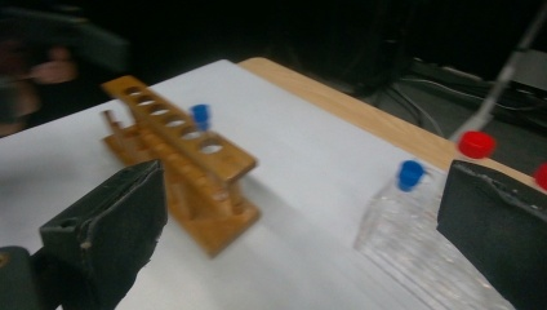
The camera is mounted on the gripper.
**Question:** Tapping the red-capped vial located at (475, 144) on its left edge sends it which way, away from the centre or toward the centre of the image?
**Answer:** away from the centre

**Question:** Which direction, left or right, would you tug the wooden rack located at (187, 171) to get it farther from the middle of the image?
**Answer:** left

